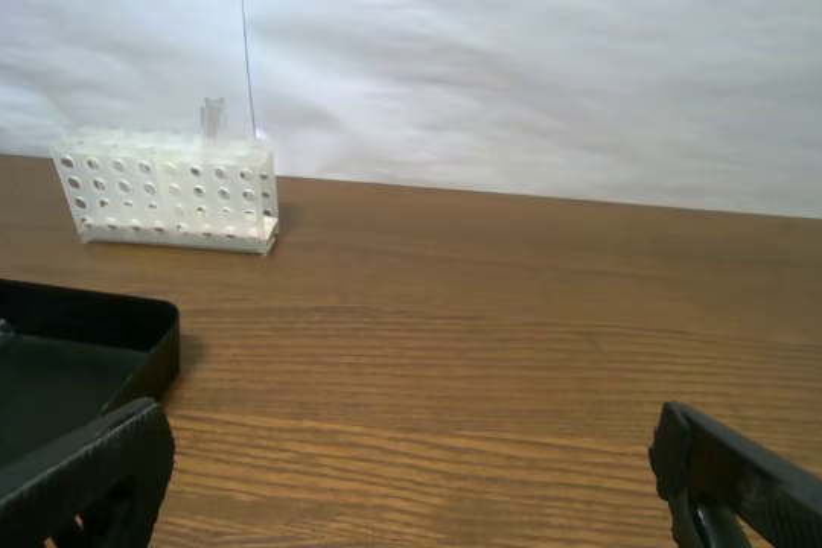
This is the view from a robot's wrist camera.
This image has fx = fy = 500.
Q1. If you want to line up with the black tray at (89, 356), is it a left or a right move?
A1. left

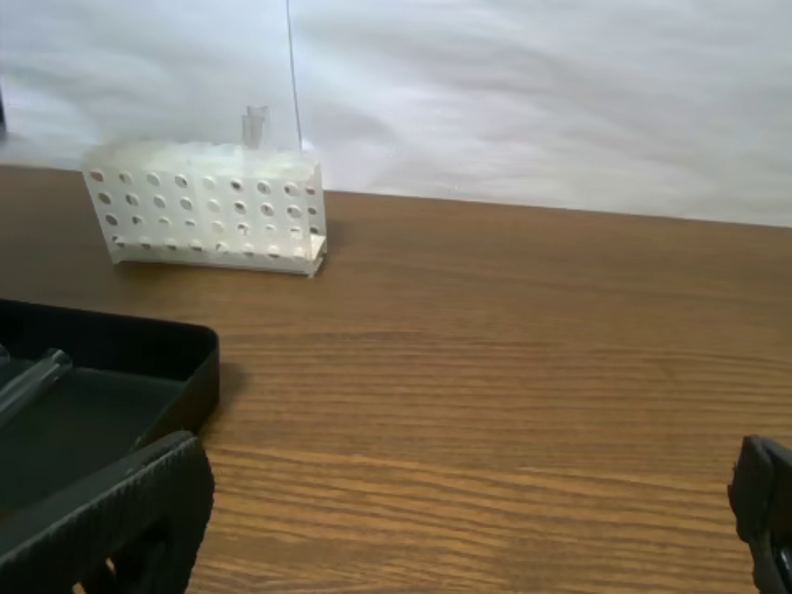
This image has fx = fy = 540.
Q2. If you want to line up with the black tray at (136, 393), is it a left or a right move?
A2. left

